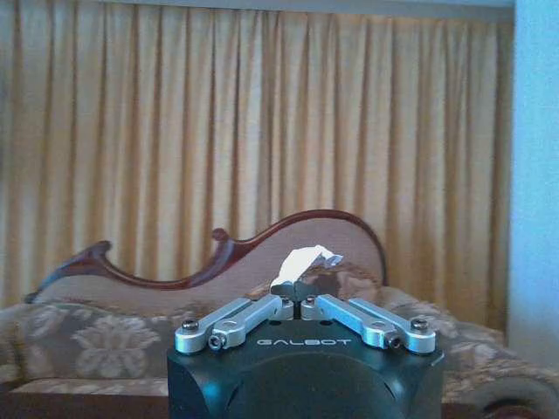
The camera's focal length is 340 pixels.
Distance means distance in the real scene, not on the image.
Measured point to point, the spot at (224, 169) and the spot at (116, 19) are one hundred seventeen centimetres apart.
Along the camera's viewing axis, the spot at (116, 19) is two hundred fourteen centimetres out.
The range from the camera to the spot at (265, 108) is two hundred fifteen centimetres.
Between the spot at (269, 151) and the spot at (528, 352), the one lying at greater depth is the spot at (269, 151).
